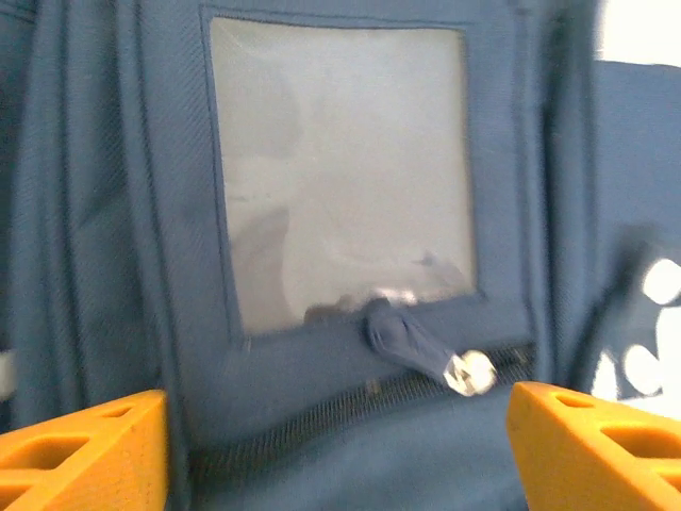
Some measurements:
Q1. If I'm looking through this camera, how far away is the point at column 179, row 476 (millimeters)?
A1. 102 mm.

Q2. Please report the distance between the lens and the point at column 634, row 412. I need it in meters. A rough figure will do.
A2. 0.07 m.

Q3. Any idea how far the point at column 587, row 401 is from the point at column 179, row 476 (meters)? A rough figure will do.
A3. 0.09 m.

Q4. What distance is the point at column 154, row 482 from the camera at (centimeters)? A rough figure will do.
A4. 8 cm.

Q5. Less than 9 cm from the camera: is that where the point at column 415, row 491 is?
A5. No.

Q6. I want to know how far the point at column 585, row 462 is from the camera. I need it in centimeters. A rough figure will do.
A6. 7 cm.

